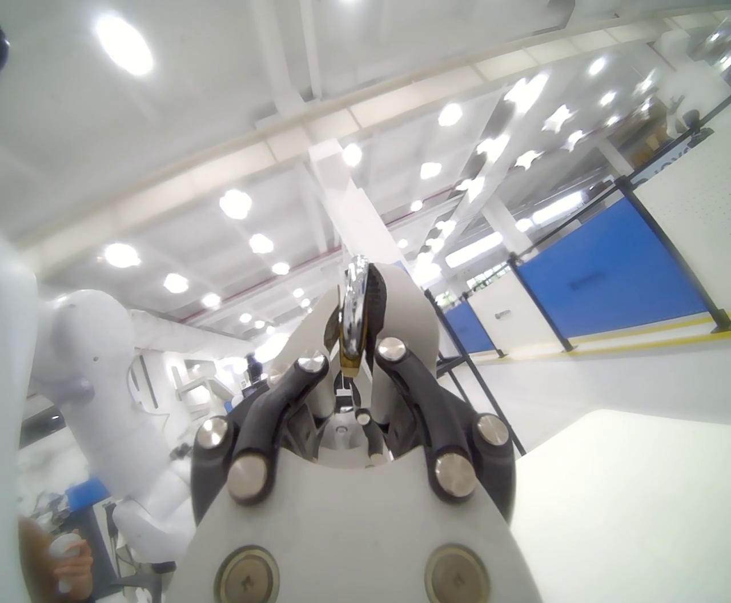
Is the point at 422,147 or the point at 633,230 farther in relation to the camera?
the point at 422,147

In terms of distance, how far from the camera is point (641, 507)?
0.992 ft

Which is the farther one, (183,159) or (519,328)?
(519,328)

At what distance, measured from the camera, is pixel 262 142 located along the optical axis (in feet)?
9.81

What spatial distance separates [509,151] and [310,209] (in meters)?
3.53

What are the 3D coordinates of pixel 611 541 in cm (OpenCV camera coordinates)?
(29.7, 29.8, 28.5)

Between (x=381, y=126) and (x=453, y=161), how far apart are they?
6.572 ft

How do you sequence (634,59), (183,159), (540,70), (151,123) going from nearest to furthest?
1. (151,123)
2. (183,159)
3. (540,70)
4. (634,59)

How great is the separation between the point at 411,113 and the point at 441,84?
1.808 feet

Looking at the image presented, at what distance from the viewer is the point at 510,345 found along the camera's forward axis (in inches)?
147.33

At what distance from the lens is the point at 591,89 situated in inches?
164.64

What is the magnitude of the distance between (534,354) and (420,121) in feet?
11.05

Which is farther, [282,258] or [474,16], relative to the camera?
[282,258]

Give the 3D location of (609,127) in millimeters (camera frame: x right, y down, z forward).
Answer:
(4889, -3189, 5031)

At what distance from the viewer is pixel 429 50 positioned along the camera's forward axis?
3.19 meters

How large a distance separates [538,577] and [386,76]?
418.8 cm

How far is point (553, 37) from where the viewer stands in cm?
344.9

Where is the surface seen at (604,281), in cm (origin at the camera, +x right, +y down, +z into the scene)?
(201.3, -6.8, 218.6)

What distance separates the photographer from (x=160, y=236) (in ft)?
11.19

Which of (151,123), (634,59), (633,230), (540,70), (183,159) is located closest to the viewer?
(633,230)

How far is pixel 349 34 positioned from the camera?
105.94 inches

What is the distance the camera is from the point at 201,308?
527.0 centimetres

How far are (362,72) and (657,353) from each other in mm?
3853
